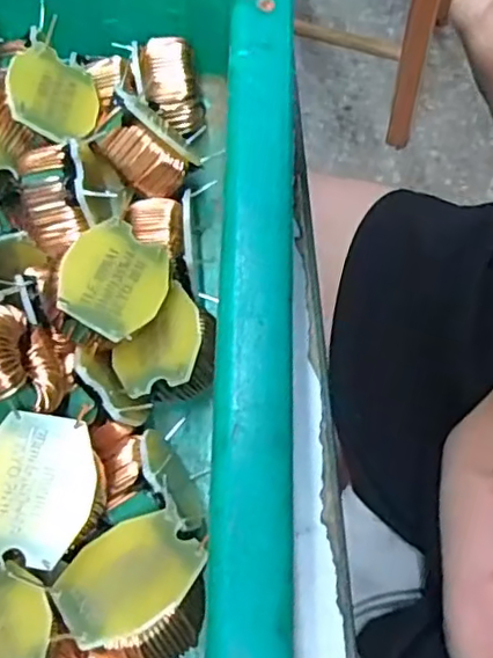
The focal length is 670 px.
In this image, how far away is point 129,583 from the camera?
0.140 m

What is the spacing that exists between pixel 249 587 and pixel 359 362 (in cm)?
32.8

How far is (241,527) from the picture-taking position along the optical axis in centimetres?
10.9

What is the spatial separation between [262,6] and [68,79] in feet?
0.216

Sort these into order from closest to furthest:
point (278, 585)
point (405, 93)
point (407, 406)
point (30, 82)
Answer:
point (278, 585) < point (30, 82) < point (407, 406) < point (405, 93)

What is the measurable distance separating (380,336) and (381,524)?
0.124 m

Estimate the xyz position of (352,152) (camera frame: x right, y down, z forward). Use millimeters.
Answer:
(171, -286, 1094)

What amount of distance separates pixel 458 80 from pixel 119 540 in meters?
1.162

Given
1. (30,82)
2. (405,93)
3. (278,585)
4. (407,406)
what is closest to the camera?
(278,585)

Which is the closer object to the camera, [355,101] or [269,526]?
[269,526]

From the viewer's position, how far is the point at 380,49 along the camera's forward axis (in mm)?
963

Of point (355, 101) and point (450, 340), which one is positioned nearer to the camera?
point (450, 340)

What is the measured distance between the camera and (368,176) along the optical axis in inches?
42.06

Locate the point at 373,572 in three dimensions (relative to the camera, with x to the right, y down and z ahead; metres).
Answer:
(0.080, 0.155, 0.434)

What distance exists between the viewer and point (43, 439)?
143 mm

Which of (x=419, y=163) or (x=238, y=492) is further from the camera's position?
(x=419, y=163)

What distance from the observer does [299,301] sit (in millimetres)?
208

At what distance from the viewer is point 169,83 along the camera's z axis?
20.1 cm

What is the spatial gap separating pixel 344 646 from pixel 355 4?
1.244 meters

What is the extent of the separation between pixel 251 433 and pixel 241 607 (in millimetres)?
27

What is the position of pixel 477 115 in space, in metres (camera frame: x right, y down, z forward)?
(0.377, -0.349, 1.115)

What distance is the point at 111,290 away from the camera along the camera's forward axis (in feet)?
0.530

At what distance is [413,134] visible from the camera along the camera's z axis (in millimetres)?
1098
